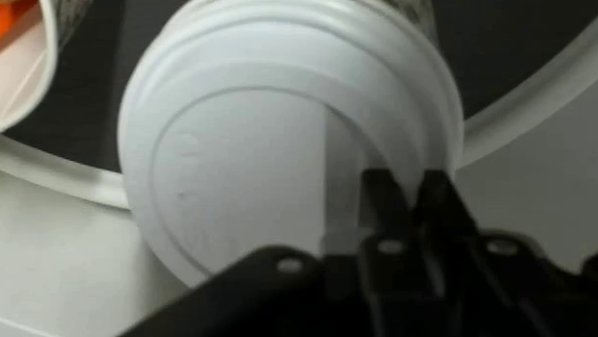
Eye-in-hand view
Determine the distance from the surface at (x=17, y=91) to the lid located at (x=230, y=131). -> 0.086 m
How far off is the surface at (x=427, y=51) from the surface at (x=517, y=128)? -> 0.147 m
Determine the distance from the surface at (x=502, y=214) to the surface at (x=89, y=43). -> 0.220 m
